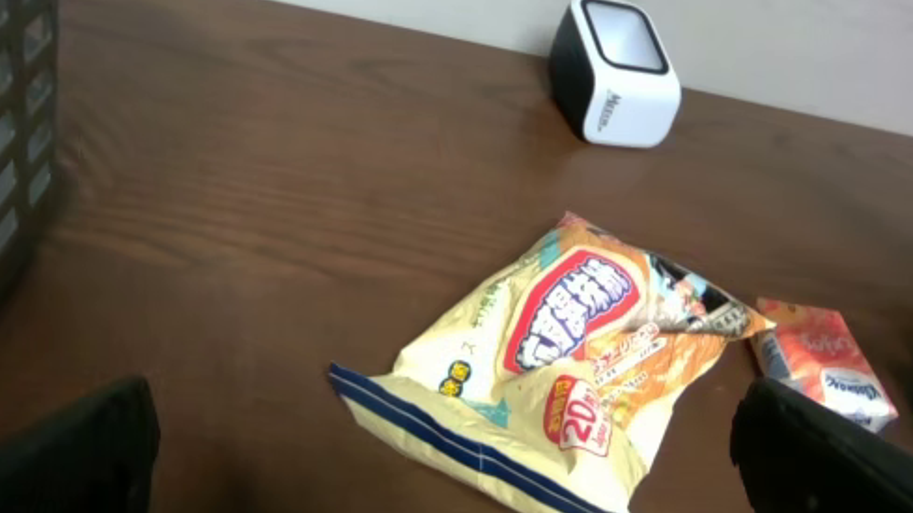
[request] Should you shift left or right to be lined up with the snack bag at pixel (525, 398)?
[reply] Right
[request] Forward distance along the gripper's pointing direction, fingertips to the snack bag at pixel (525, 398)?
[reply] 12.0 cm
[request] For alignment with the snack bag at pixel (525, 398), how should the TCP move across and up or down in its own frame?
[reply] Right 3.6 cm and down 11.5 cm
